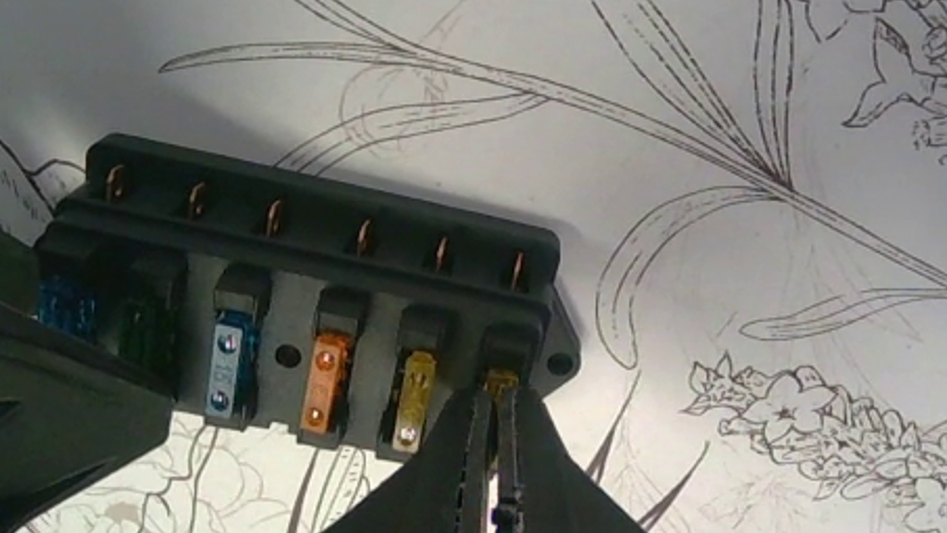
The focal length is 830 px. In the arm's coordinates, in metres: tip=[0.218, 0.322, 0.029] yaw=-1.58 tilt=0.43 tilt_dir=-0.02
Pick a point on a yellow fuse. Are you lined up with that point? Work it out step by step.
Yellow fuse: at (419, 371)
Where the gripper would land: (472, 369)
Error right in the picture: about -0.010 m
Error up in the picture: about 0.003 m
Picture right, in the arm's axes = (cos(yaw), sin(yaw)) = (cos(-1.58), sin(-1.58)) = (-0.009, -1.000)
Picture up, in the arm's axes = (-sin(yaw), cos(yaw)) = (1.000, -0.009)
Move = error right * picture right + error up * picture up = -0.010 * (-0.009, -1.000) + 0.003 * (1.000, -0.009) = (0.003, 0.010) m
Goal = tip + move = (0.218, 0.322) + (0.003, 0.010) = (0.221, 0.332) m
Distance to move = sqrt(0.003^2 + 0.010^2) = 0.010 m
Lined up (within 0.02 m)? 0.010 < 0.02, so yes
